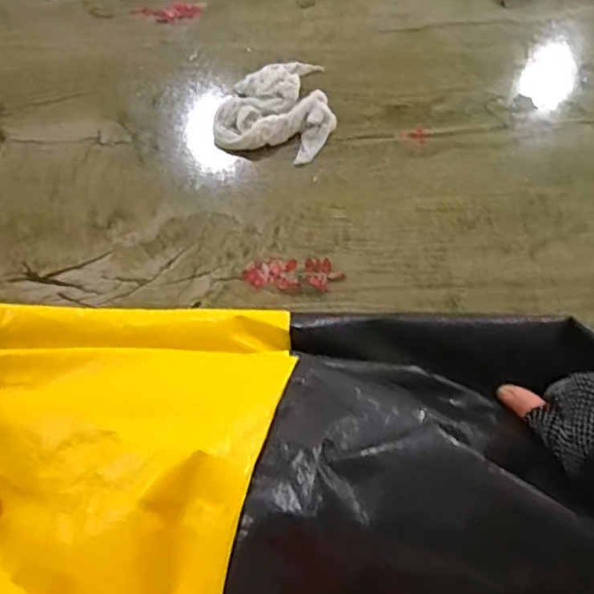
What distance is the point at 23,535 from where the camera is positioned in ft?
1.233

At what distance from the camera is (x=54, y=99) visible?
522 mm

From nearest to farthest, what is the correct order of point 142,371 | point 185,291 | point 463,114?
point 142,371 → point 185,291 → point 463,114

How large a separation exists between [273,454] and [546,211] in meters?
0.308

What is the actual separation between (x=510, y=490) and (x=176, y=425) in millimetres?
189

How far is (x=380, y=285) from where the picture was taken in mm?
468

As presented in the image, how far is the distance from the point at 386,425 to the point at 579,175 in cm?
29.8

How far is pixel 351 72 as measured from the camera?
54.2 cm

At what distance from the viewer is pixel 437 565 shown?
1.090 feet

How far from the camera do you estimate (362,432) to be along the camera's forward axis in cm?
35.2

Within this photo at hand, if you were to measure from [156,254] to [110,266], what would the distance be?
0.035m

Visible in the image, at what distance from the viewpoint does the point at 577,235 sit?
0.486 metres

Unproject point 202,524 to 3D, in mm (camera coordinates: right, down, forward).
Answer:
(-50, 121, 335)

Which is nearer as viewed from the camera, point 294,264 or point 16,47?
point 294,264

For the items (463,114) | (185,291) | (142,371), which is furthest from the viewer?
(463,114)

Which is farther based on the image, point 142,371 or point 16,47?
point 16,47

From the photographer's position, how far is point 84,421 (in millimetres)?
384

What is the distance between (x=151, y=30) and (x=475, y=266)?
0.361 metres

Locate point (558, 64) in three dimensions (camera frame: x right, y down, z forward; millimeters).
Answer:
(243, -216, 552)

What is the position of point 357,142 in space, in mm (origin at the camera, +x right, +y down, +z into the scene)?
(51, -131, 511)

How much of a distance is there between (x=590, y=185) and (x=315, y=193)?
0.232 meters

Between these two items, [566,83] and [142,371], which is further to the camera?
[566,83]

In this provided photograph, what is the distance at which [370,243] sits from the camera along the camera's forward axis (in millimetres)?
482
